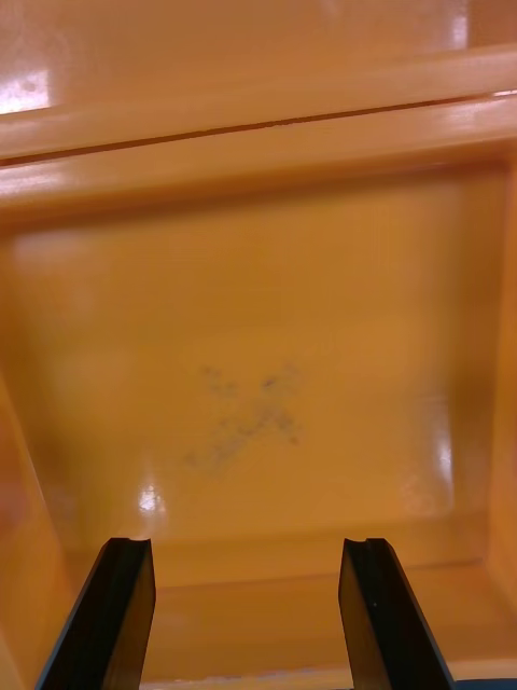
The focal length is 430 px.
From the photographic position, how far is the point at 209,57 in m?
0.20

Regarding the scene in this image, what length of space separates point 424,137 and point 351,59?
79 mm

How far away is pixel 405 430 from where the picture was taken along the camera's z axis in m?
0.27

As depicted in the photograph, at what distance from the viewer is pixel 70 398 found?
10.31 inches

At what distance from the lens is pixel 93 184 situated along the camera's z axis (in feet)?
0.54

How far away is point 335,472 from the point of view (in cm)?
27.6

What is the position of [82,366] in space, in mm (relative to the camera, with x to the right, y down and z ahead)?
(-100, 13, 255)

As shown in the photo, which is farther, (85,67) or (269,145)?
(85,67)

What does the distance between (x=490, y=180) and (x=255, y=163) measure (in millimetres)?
139

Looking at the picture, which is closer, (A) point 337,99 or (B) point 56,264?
(A) point 337,99

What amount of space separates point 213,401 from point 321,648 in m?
0.17

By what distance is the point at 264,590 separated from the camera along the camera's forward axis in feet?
0.98

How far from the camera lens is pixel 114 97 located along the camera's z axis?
0.21 meters

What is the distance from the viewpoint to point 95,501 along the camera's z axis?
28.5cm

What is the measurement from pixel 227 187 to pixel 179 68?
0.07 metres

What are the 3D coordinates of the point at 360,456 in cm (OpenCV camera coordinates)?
(7.1, 7.2, 27.2)

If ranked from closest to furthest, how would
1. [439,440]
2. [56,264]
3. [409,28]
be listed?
[409,28], [56,264], [439,440]

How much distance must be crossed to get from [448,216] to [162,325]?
169 mm

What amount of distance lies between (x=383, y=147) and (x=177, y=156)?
0.08 m

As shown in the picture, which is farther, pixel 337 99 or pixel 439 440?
pixel 439 440

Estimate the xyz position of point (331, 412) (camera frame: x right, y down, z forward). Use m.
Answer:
(0.050, 0.042, 0.263)

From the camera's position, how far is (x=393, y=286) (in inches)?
9.40

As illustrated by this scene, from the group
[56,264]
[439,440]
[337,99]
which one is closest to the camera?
[337,99]
